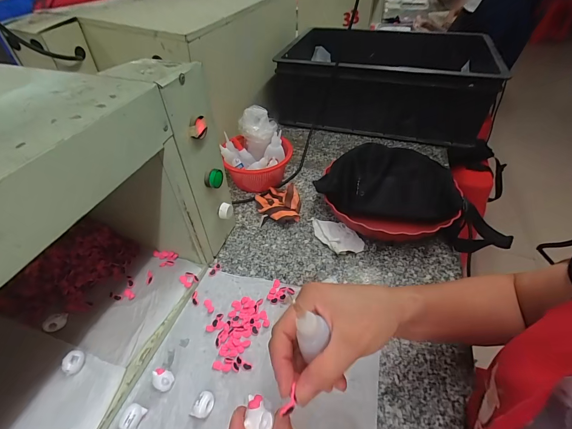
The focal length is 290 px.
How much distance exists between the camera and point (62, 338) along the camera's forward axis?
38.1 centimetres

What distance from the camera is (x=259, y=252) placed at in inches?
19.88

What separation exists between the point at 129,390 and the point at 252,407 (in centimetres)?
22.2

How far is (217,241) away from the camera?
50.1cm

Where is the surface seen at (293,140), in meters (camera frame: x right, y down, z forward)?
(0.019, -0.196, 0.777)

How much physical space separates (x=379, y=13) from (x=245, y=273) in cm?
164.4

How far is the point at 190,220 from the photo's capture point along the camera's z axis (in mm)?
402

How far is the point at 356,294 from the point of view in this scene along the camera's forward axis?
23.5 cm

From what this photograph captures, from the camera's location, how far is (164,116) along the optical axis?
0.31 meters

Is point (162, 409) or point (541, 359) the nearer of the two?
point (541, 359)

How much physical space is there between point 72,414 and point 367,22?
58.52 inches

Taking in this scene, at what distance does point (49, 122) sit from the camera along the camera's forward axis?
0.765 feet

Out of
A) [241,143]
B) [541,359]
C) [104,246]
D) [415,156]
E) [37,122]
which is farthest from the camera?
[241,143]

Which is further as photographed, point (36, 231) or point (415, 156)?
point (415, 156)

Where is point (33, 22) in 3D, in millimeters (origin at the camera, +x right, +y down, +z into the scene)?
(-409, -312, 477)

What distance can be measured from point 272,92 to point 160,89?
0.55m

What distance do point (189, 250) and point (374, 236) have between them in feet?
1.02

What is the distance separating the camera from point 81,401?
1.081ft

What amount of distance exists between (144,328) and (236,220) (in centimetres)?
24.1

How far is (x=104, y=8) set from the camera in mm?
574

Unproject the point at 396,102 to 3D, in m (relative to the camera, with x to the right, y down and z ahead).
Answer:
(0.254, -0.257, 0.673)

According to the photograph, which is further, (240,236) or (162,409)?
(240,236)

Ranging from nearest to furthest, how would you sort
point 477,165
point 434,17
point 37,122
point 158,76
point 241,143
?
1. point 37,122
2. point 158,76
3. point 241,143
4. point 477,165
5. point 434,17
